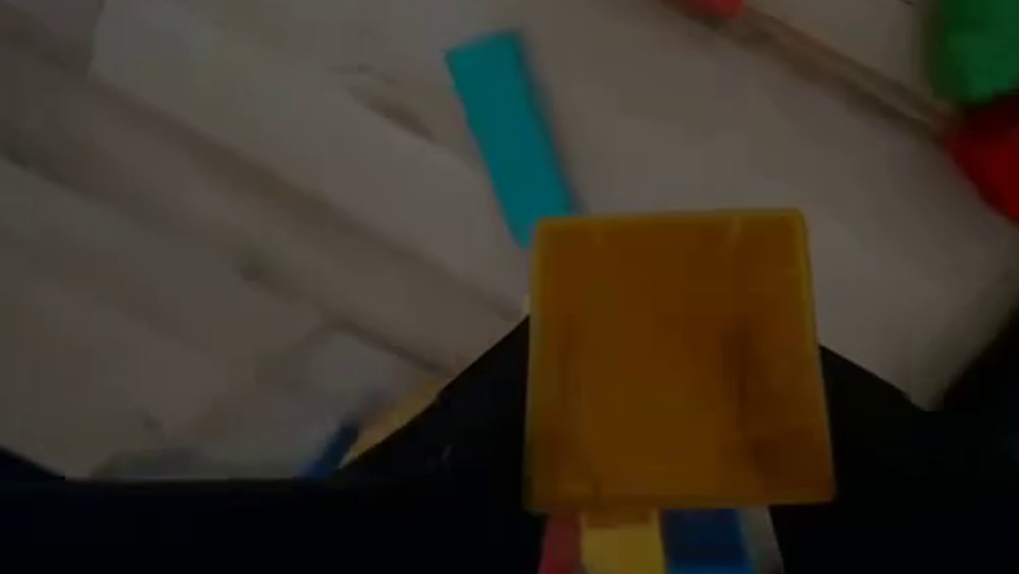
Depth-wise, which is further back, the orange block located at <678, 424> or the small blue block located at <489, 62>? The small blue block
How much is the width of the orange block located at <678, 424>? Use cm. Approx. 3.1 cm
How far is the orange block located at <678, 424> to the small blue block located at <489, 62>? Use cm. Approx. 17.8 cm
